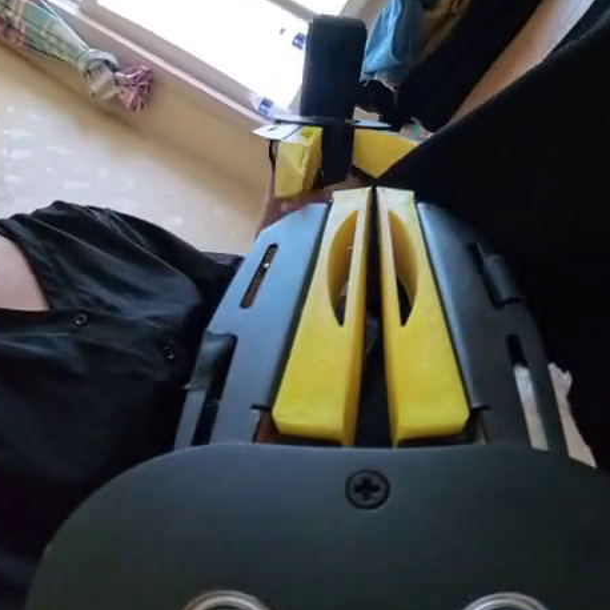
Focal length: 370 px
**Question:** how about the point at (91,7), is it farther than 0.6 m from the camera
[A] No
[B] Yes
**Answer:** [B]

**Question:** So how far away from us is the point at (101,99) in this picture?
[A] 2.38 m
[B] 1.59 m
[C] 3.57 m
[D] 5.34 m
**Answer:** [B]

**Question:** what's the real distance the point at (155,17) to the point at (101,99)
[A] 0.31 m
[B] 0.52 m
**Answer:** [B]

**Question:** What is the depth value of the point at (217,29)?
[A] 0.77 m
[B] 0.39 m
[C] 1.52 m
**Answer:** [C]

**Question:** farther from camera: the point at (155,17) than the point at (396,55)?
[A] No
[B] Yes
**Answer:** [B]

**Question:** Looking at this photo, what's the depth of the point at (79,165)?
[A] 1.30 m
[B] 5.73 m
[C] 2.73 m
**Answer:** [A]

